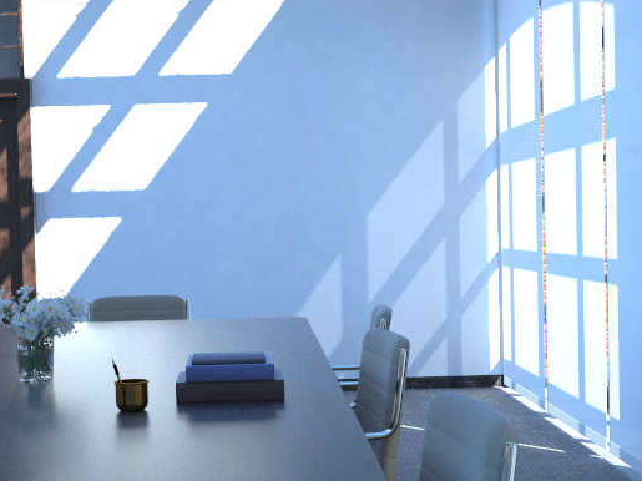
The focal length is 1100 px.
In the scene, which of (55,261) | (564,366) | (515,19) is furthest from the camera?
(55,261)

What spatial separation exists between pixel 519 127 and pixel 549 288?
1.30 metres

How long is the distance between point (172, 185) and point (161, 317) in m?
2.61

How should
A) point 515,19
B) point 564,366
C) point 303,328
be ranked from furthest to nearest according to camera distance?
point 515,19 → point 564,366 → point 303,328

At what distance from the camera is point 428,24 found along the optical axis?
333 inches

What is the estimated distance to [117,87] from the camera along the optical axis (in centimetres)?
835

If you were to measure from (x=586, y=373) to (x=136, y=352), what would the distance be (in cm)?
304

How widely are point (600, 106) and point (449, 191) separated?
262cm

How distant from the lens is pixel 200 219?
27.5ft

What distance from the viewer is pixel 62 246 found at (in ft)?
27.4

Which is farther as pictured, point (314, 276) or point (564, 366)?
point (314, 276)

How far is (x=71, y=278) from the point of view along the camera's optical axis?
27.4 feet

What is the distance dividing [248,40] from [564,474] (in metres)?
4.28

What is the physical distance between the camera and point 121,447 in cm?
238

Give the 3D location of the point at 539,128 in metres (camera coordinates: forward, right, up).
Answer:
(7.24, 1.41, 0.72)

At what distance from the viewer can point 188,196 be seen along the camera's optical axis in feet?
27.5

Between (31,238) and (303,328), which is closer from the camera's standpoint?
(303,328)

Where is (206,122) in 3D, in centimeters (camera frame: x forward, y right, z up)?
(839, -87, 89)

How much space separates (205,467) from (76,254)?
6401mm

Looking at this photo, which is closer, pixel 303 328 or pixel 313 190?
pixel 303 328

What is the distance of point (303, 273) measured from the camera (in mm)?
8448

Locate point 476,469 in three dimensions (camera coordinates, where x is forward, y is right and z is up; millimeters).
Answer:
(2033, 286, -420)

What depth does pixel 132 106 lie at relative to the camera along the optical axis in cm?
836
